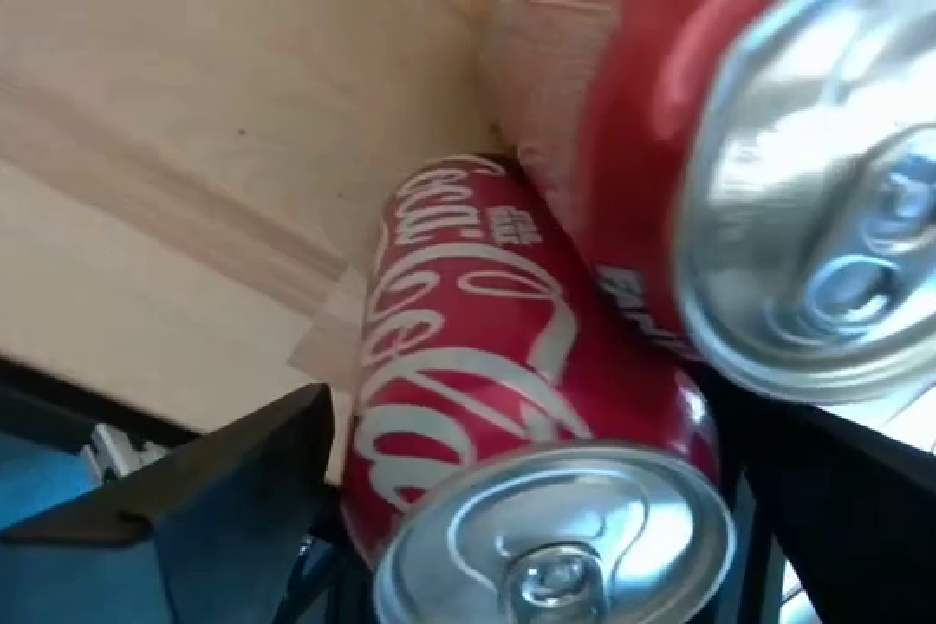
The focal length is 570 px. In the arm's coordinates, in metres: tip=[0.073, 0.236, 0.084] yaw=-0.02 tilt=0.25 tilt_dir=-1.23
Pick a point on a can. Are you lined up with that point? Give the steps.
Can: pixel (536, 512)
Where the gripper would land: (549, 411)
Offset right in the image ≈ -0.008 m
Offset up in the image ≈ 0.012 m, after correcting for the viewing angle (in raw pixels, the point is below the landing spot)
Image right, in the arm's axes = (cos(yaw), sin(yaw)) = (cos(-0.02), sin(-0.02)) = (1.000, -0.020)
Image up, in the arm's axes = (-sin(yaw), cos(yaw)) = (0.020, 1.000)
Move = offset right × image right + offset up × image up = -0.008 × (1.000, -0.020) + 0.012 × (0.020, 1.000) = (-0.008, 0.012) m
Target = tip + move = (0.073, 0.236) + (-0.008, 0.012) = (0.065, 0.248) m
Distance to move = √((-0.008)² + 0.012²) = 0.014 m
Lined up (within 0.02 m)? 0.014 < 0.02, so yes
